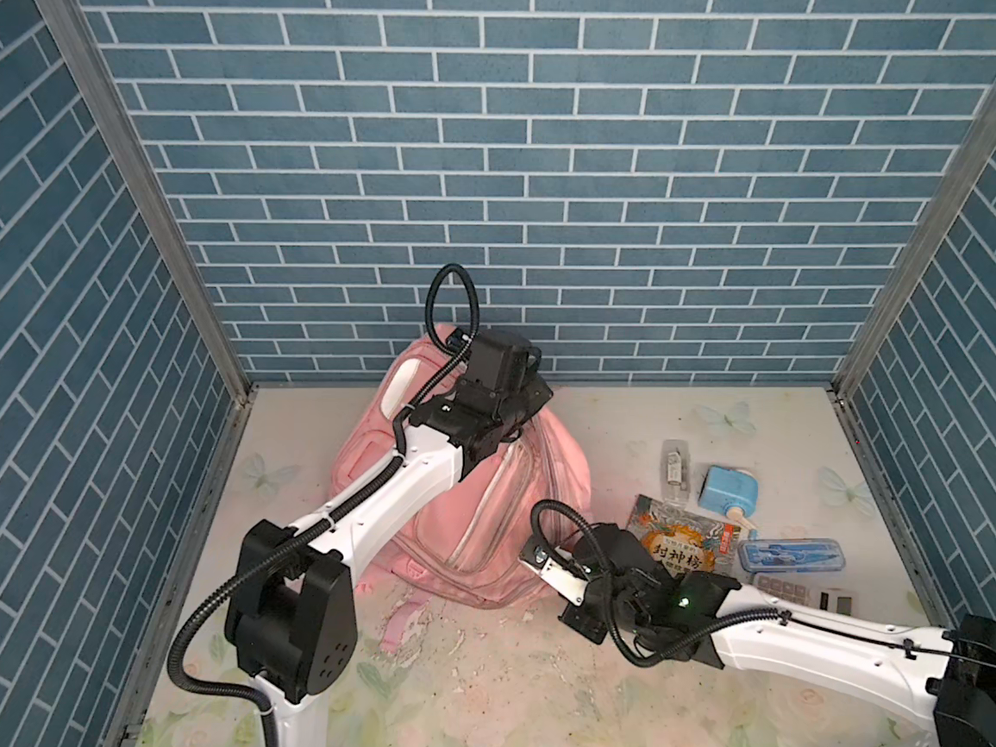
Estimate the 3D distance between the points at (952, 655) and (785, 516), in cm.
60.5
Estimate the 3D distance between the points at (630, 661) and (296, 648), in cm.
32.1
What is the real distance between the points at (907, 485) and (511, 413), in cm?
77.4
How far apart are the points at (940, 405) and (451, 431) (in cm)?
81.9
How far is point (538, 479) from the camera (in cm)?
88.1
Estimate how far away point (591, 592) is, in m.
0.725
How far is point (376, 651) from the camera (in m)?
0.901
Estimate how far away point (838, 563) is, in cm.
98.5
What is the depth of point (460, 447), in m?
0.625
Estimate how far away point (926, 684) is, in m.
0.452
